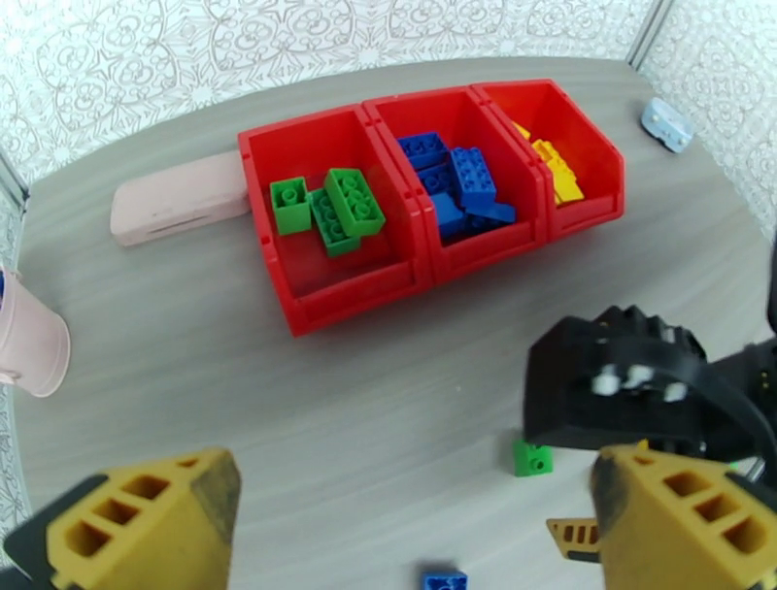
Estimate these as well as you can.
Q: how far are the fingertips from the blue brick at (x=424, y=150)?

Approx. 14.6 inches.

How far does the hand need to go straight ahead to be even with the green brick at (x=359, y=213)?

Approx. 10.6 inches.

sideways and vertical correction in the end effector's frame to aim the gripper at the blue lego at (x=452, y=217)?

Right: 1.6 inches and down: 1.1 inches.

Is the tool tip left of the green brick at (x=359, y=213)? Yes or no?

No.

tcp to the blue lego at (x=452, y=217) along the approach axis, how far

Approx. 11.3 inches.

